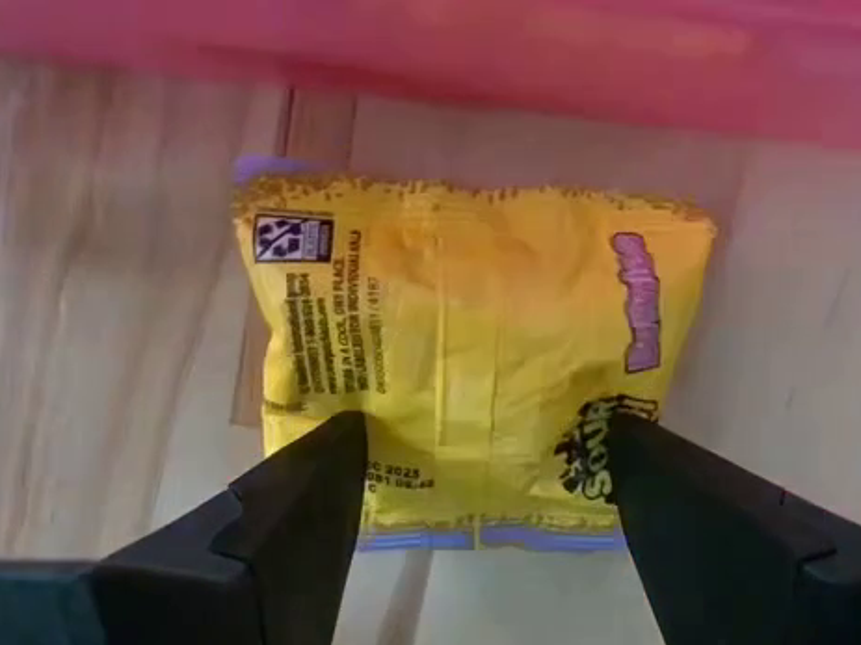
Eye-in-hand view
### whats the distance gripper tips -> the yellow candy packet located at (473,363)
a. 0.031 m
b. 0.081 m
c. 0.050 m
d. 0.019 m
d. 0.019 m

